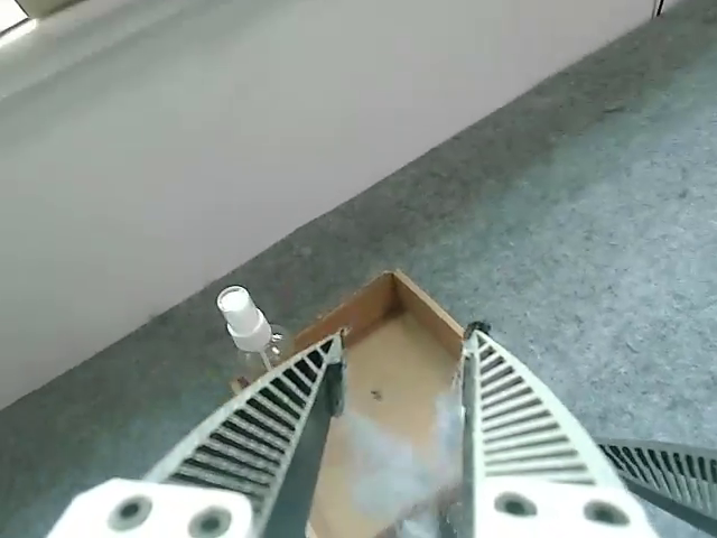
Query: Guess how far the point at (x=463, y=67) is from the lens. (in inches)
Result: 20.5 in from the camera.
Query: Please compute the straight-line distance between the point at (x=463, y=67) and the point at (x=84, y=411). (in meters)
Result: About 0.489 m.
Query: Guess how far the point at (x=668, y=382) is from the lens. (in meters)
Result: Estimated at 0.329 m.
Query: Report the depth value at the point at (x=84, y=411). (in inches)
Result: Its depth is about 17.8 in.
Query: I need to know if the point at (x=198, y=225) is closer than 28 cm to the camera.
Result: Nope.
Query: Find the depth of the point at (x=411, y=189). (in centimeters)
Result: 52.4 cm from the camera.
